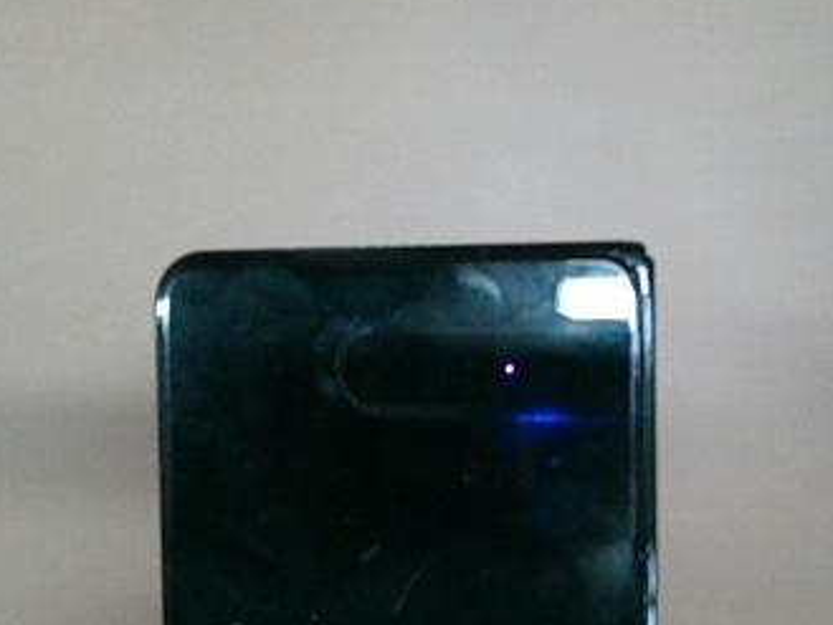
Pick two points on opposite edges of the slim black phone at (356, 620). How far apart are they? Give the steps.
Physical size ≈ 7.2 cm
Edge pixels: (166, 623), (655, 617)
Apparent size = √((655 - 166)² + (623 - 617)²) = 489 px
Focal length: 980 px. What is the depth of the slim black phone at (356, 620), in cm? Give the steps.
Depth = focal length × physical size / apparent size = 980 × 7.2 / 489 = 14.4 cm
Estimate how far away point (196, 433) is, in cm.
14.4
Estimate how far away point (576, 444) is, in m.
0.141
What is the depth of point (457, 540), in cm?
14.2
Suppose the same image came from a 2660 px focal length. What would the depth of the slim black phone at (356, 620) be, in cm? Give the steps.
Depth = focal length × physical size / apparent size = 2660 × 7.2 / 489 = 39.2 cm
